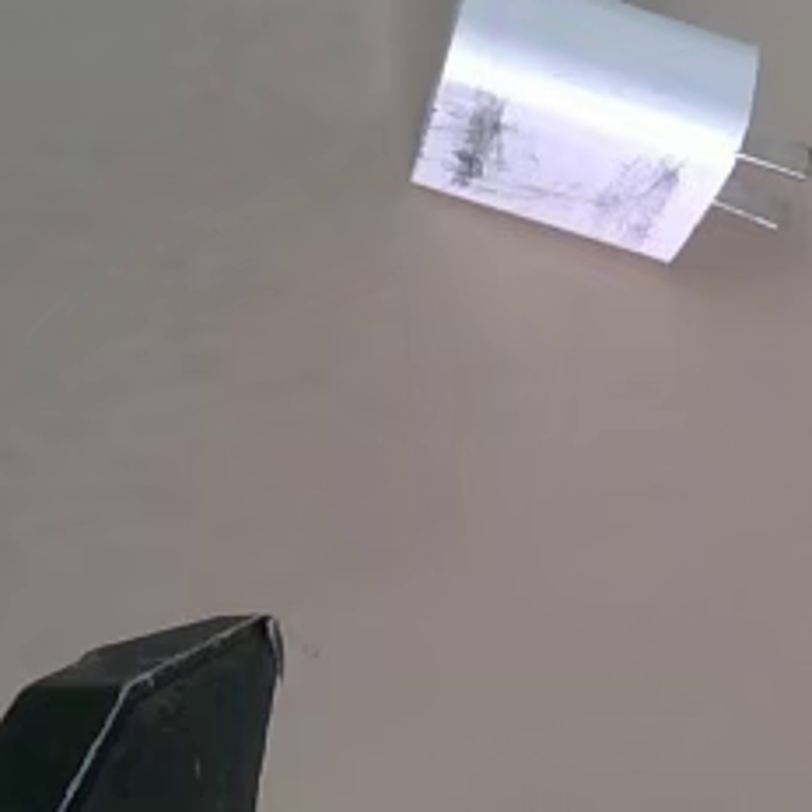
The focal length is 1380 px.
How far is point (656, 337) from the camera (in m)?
0.245
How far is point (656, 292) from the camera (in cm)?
24.7
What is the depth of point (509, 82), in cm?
20.9
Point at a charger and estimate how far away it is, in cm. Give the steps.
Position in the image: (579, 106)
Opposite edges: (584, 241), (657, 14)
Span in the image = sqrt((657 - 584)^2 + (241 - 14)^2) = 238 px
True span: about 4.0 cm
Depth = focal length * true span / span in the image = 1380 * 4.0 / 238 = 23.2 cm
